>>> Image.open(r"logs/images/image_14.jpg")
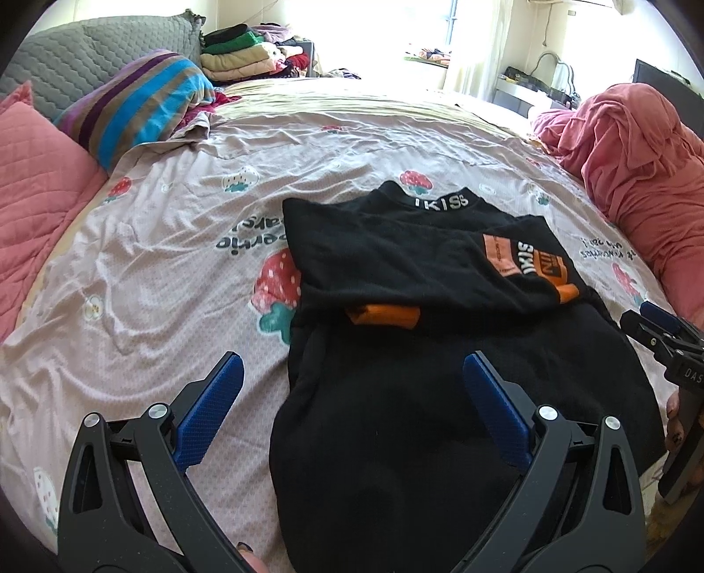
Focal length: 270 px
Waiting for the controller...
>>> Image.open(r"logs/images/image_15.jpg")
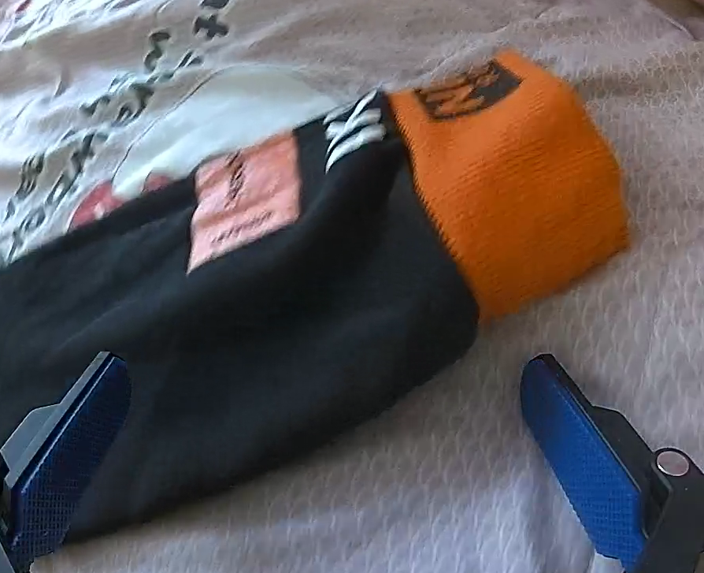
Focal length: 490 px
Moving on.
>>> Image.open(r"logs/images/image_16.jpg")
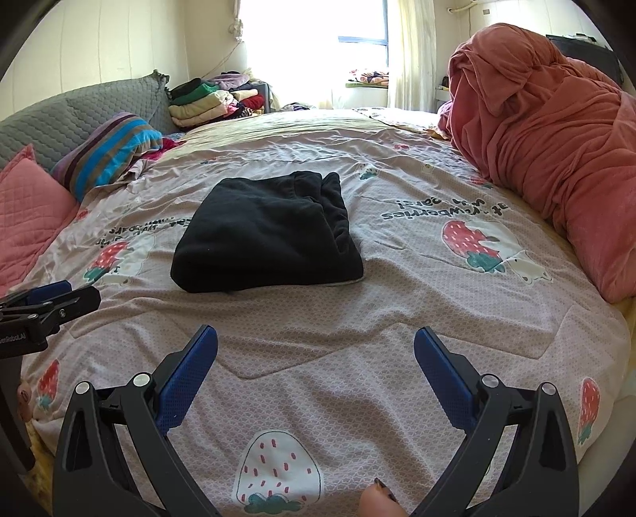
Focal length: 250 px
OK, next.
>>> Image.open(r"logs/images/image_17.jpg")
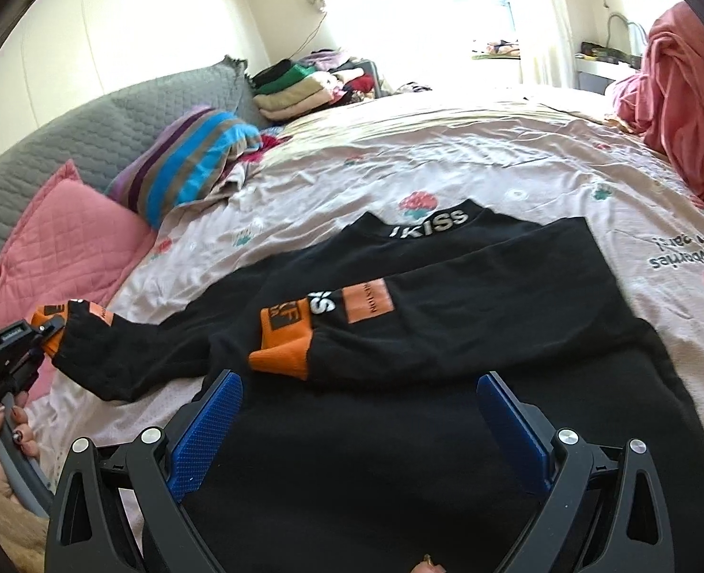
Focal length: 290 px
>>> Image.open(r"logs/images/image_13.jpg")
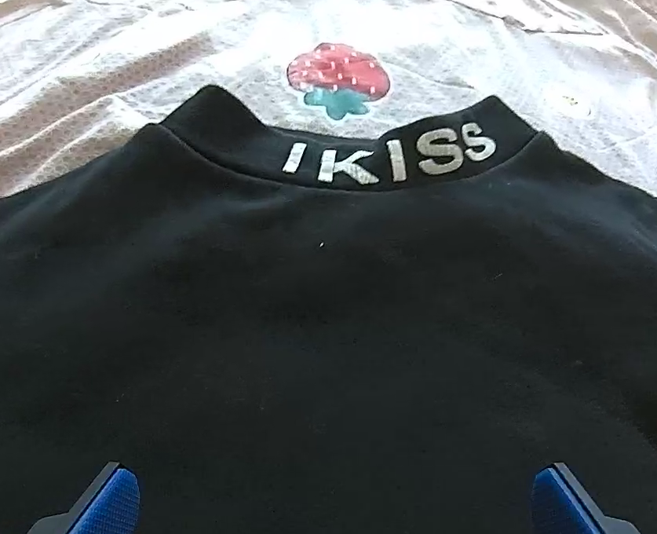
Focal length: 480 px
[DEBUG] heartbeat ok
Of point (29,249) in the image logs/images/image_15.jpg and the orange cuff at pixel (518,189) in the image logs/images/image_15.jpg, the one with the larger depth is point (29,249) in the image logs/images/image_15.jpg.
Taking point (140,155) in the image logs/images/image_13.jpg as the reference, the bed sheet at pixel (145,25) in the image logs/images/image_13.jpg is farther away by 3.8 inches.
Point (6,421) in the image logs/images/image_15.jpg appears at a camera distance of 5.8 inches.
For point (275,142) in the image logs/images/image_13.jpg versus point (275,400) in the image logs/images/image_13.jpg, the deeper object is point (275,142) in the image logs/images/image_13.jpg.
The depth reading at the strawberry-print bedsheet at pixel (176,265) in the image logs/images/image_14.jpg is 10.0 inches.
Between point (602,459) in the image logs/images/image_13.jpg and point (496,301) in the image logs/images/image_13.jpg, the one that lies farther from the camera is point (496,301) in the image logs/images/image_13.jpg.
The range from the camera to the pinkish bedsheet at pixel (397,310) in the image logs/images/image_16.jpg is 8.0 inches.
